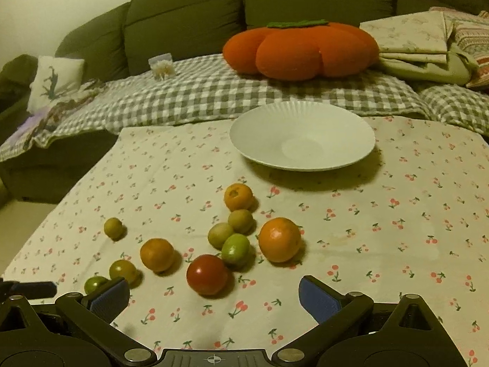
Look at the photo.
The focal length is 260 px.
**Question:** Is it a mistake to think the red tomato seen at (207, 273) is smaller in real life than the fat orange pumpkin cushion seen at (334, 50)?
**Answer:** No

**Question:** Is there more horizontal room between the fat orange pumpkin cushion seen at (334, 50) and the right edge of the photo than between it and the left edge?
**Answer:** No

